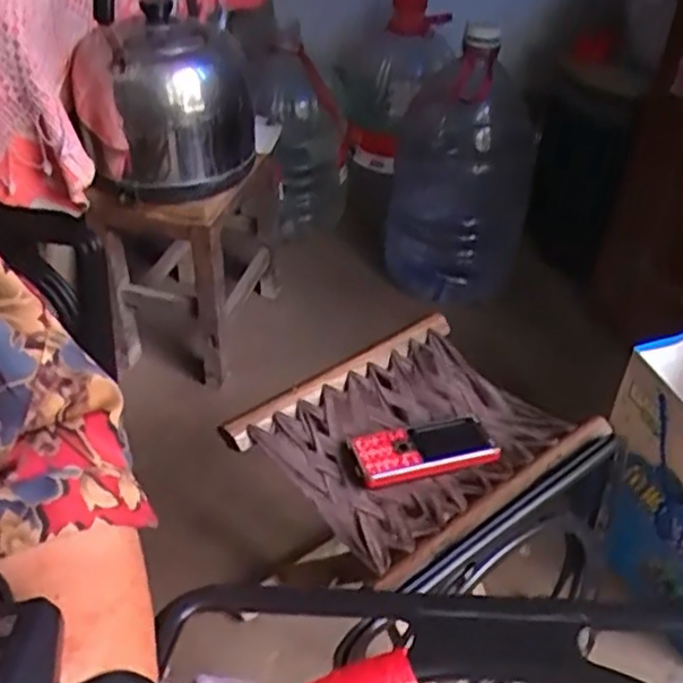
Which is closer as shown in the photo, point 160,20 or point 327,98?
point 160,20

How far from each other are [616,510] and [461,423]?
33.0 cm

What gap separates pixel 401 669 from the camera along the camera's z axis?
325 millimetres

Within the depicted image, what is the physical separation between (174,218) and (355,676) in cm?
80.7

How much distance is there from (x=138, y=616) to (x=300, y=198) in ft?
4.33

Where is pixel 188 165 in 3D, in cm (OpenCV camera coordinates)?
(-20.1, -23.1, 97.5)

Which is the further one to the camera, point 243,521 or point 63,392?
point 243,521

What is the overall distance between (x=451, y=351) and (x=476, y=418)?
0.373 feet

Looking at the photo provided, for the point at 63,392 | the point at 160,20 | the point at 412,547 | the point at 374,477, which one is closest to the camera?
the point at 63,392

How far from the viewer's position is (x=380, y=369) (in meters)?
0.76

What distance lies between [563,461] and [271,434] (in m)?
0.26

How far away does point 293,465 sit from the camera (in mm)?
659

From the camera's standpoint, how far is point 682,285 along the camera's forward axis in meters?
1.12

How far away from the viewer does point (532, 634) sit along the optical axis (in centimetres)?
34.0

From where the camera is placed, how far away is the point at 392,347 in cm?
79.0

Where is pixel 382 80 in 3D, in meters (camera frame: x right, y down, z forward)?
(0.083, -0.521, 1.481)

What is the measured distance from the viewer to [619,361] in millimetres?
1375

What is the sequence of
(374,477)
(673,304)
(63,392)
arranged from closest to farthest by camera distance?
(63,392) < (374,477) < (673,304)

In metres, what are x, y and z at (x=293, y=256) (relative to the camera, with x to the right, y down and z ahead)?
(-0.098, -0.174, 1.511)

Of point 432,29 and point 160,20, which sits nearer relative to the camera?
point 160,20

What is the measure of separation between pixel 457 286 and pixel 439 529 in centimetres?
86.8

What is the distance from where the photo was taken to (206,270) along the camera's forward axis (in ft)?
3.46

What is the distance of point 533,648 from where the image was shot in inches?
13.12
